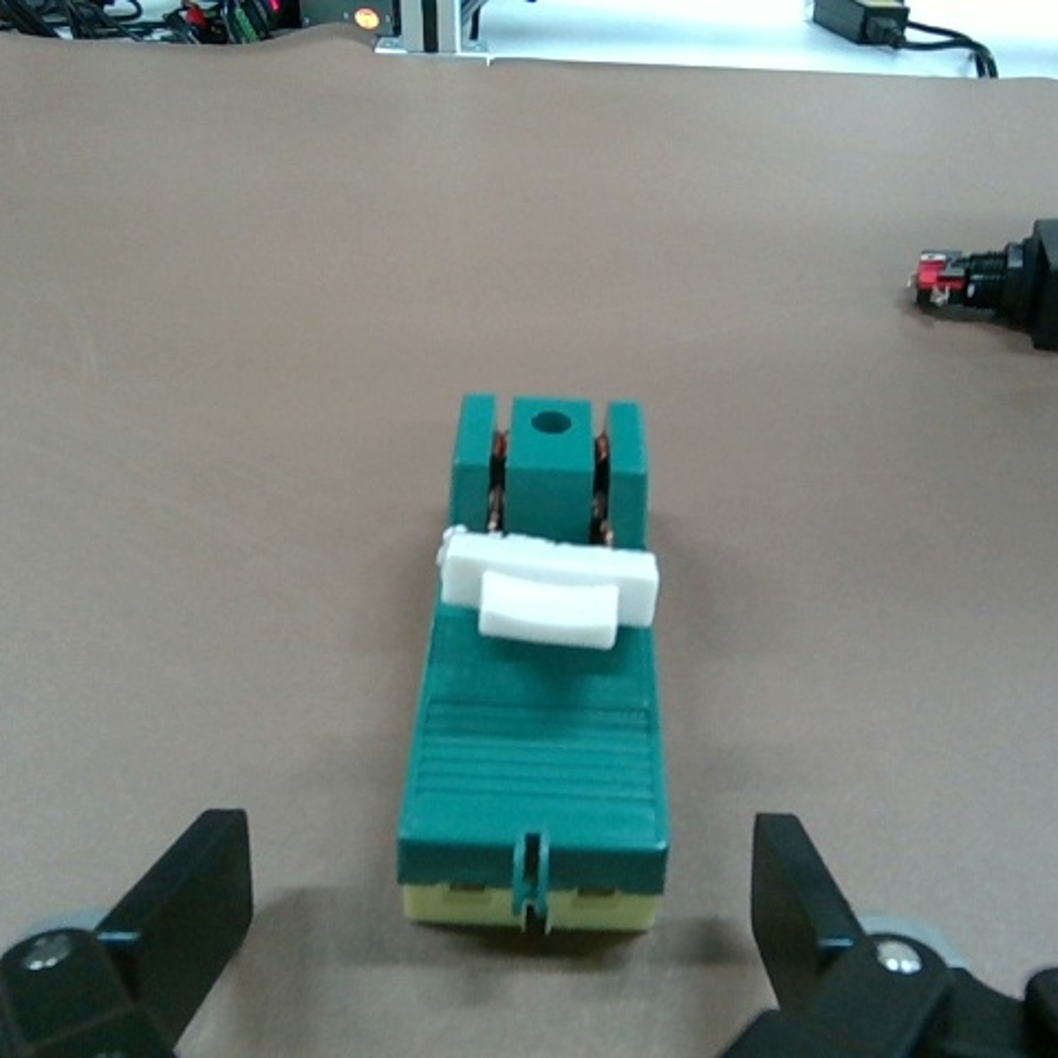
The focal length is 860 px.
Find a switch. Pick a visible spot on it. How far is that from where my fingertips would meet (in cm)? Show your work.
Where the fingertips would meet: at (502, 861), depth ≈ 16.4 cm
Switch: at (543, 704), depth ≈ 15.3 cm
Forward = object depth − fingertip depth = 15.3 − 16.4 = -1.1 cm
Right of the fingertips ≈ 0.8 cm
Down from the fingertips ≈ -3.3 cm
Straight-line distance = √(forward² + right² + down²) = √((-1.1)² + 0.8² + (-3.3)²) = 3.6 cm
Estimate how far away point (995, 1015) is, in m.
0.101
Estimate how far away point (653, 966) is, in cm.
14.8
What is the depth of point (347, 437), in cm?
26.2
